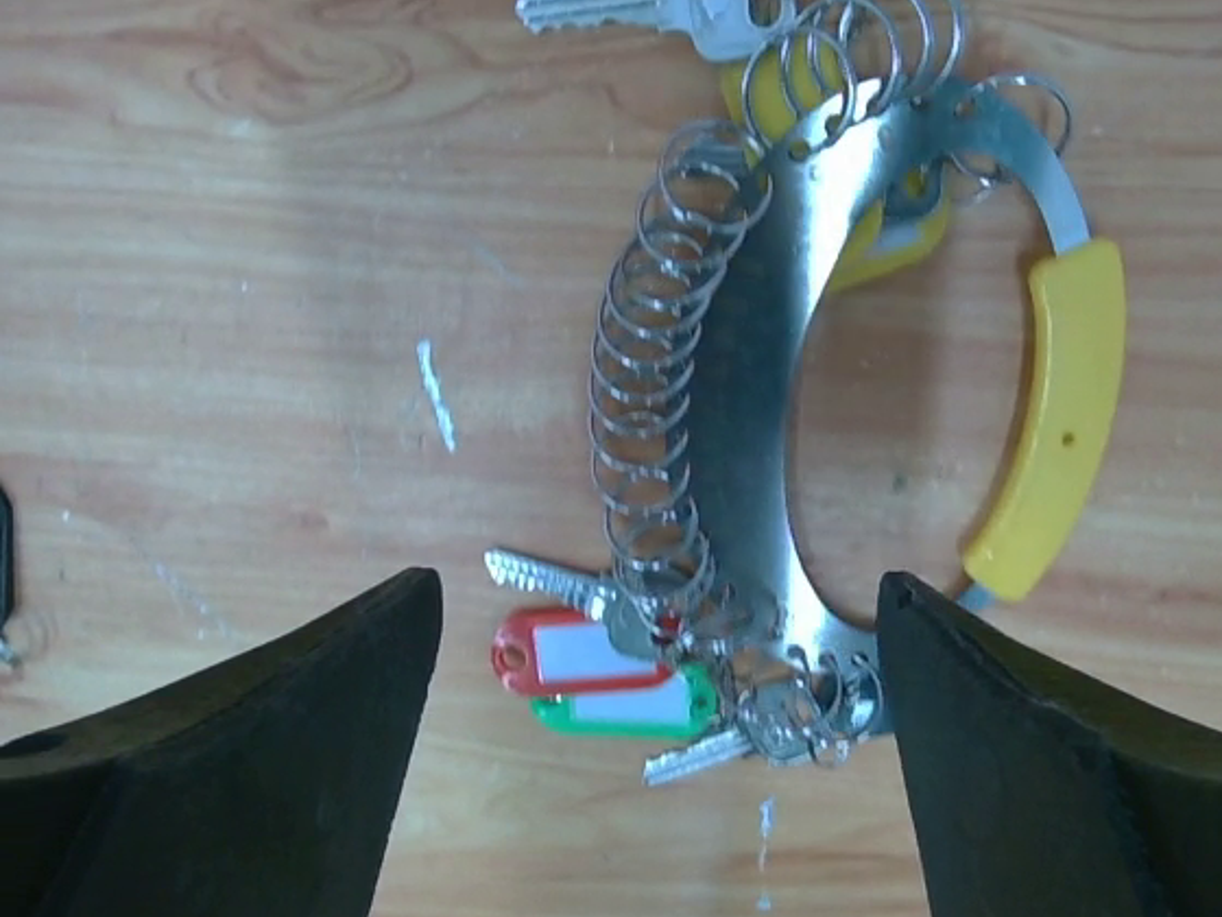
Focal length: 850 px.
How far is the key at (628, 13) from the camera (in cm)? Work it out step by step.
True span ≈ 5.4 cm
Edge pixels: (516, 13), (795, 13)
Span in pixels = 795 - 516 = 279 px
Depth = focal length * true span / span in pixels = 850 * 5.4 / 279 = 16.5 cm
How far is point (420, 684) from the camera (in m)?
0.14
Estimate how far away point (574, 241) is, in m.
0.18
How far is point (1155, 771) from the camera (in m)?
0.06
